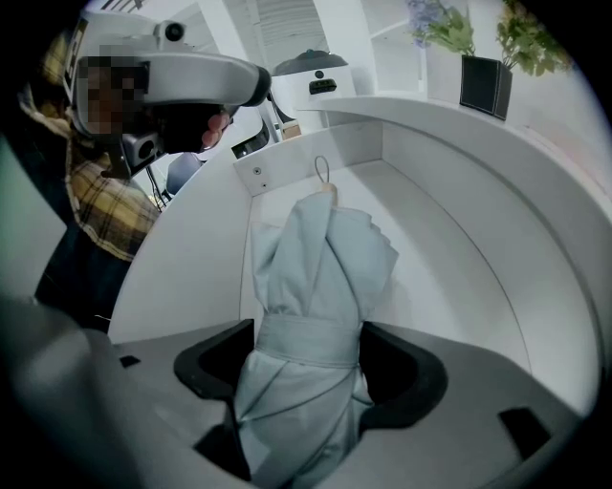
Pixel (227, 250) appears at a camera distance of 16.4 cm.
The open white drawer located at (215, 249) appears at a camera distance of 14.4 cm.
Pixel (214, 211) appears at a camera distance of 15.5 cm.
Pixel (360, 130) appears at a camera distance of 20.9 cm.
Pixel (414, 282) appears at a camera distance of 12.3 cm.
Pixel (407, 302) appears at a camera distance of 11.5 cm.
